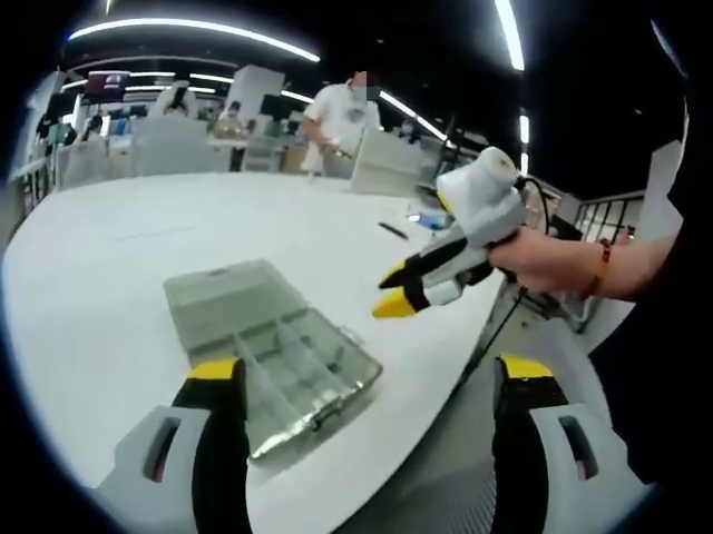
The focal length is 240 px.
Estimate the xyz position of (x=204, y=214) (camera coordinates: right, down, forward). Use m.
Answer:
(-0.424, -0.121, 0.504)

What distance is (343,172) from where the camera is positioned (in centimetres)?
153.2

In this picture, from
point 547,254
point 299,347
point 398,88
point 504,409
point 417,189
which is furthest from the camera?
point 398,88

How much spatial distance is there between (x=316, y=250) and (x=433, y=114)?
4.938 meters

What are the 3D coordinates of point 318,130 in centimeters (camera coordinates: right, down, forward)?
(-30.2, -80.8, 129.4)

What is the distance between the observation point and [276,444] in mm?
155

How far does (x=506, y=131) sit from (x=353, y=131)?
3877 millimetres

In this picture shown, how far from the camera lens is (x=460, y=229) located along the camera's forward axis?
25.1 cm

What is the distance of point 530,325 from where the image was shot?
6.527ft

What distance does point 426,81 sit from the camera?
3261 millimetres

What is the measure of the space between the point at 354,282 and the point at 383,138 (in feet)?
3.276

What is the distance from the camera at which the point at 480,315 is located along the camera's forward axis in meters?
0.479

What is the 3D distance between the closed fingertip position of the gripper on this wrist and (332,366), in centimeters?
11.2

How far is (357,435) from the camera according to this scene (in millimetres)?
191

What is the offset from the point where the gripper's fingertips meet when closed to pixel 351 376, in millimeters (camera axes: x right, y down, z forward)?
(-12, 62, 85)

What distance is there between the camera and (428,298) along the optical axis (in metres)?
0.217

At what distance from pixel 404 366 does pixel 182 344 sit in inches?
10.75

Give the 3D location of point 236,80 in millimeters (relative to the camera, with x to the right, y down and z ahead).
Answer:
(-2494, -3454, 3022)

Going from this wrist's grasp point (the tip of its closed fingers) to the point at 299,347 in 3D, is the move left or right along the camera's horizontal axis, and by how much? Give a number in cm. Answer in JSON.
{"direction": "left", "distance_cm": 6.6}

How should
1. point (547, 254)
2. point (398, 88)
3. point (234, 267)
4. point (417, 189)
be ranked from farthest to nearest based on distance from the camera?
point (398, 88) > point (417, 189) > point (234, 267) > point (547, 254)

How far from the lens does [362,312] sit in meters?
0.379

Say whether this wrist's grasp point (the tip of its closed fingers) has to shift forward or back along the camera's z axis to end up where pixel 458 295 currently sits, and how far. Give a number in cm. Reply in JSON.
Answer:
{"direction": "forward", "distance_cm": 8.4}

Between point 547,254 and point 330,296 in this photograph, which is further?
point 330,296

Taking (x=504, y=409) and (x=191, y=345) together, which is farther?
(x=191, y=345)

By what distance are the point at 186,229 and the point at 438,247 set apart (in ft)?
1.677

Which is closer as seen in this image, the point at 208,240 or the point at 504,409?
the point at 504,409

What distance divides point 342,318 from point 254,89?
503.0 centimetres
